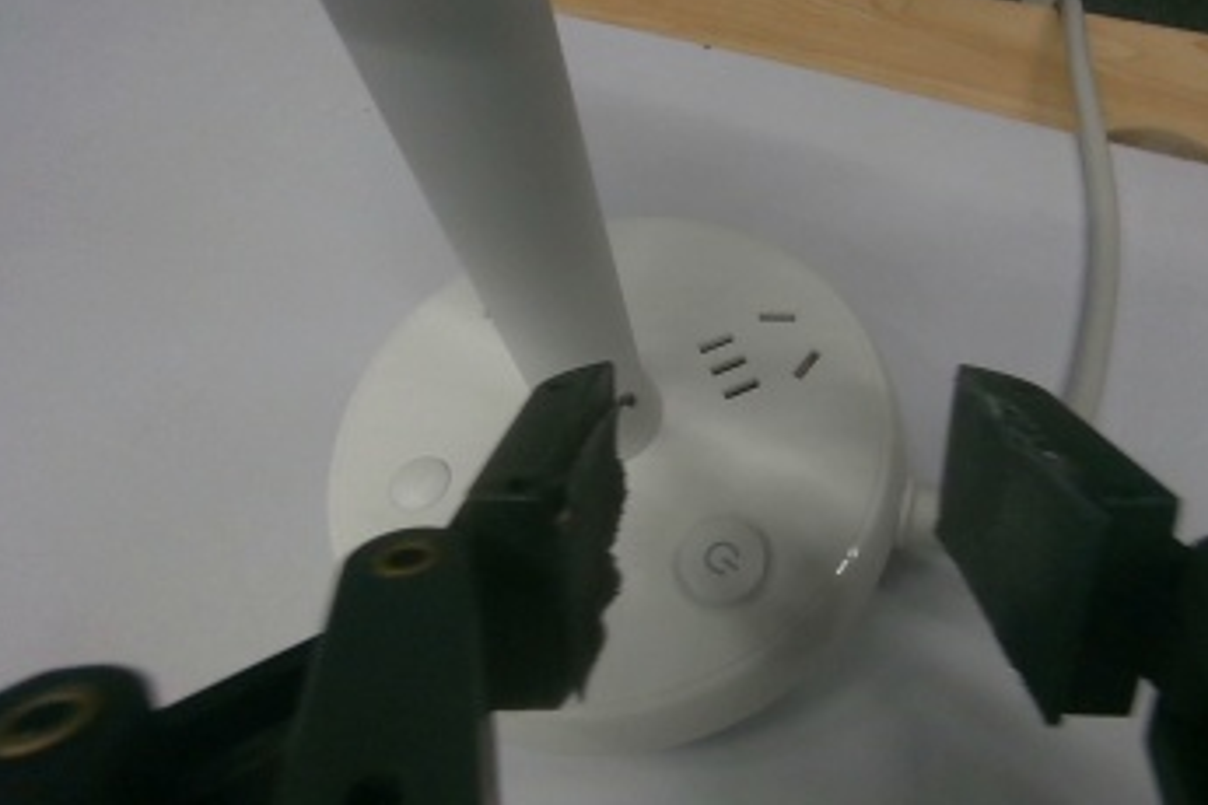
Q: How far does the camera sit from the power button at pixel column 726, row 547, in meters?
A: 0.137 meters
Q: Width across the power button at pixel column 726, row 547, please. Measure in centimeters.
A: 1.6 centimeters
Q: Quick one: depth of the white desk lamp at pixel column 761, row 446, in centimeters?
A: 14.8 centimeters
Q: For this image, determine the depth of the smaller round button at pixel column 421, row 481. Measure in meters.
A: 0.151 meters
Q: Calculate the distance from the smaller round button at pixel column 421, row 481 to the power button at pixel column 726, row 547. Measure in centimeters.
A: 6.3 centimeters
